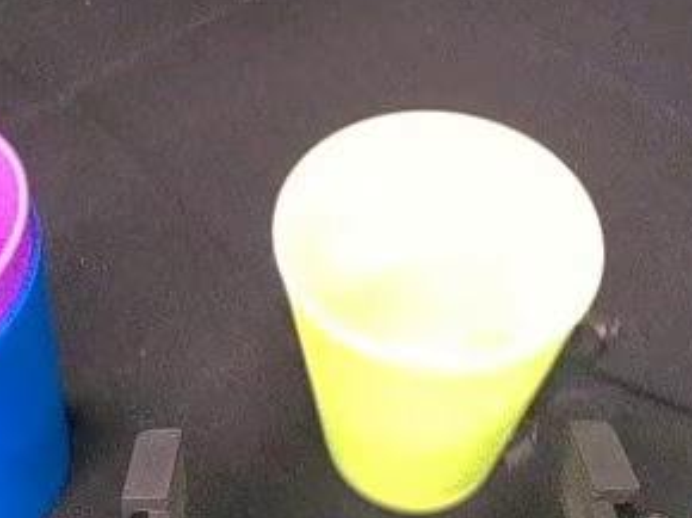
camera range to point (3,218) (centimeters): 19.6
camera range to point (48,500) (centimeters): 23.1
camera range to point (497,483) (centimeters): 24.3
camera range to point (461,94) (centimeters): 33.5
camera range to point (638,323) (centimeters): 27.5
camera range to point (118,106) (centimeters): 32.5
